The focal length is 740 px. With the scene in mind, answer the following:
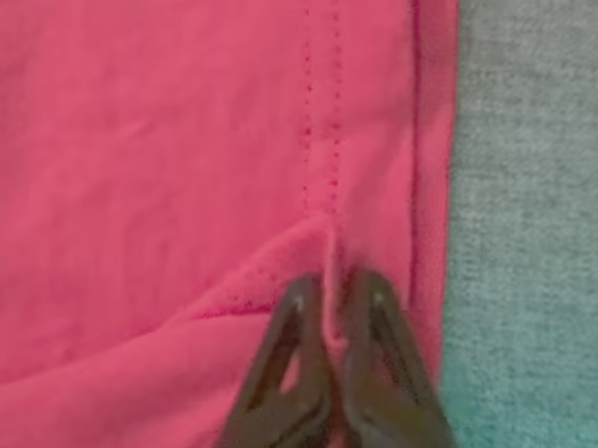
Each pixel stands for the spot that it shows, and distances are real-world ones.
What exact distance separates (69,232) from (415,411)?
0.067 m

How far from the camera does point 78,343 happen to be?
0.116 meters

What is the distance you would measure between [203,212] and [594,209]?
0.060 m

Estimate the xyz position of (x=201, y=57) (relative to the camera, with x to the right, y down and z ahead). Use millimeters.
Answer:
(-16, -27, 123)

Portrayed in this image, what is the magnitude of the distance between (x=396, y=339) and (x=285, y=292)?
0.017m

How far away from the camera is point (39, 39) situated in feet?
0.421

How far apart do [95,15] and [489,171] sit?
0.071m

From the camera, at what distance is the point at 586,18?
118mm

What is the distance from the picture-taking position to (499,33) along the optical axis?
0.395ft

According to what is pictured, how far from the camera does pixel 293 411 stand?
0.080m

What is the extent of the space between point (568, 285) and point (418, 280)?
0.022 meters

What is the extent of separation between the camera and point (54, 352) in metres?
0.116

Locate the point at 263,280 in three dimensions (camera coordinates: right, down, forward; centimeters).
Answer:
(-0.5, 0.8, 10.9)

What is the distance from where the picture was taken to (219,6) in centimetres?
12.4

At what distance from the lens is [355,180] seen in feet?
0.366

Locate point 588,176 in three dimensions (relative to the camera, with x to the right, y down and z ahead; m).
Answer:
(0.045, -0.007, 0.112)

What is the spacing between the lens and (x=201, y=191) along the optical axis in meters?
0.118

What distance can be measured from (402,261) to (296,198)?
1.9cm
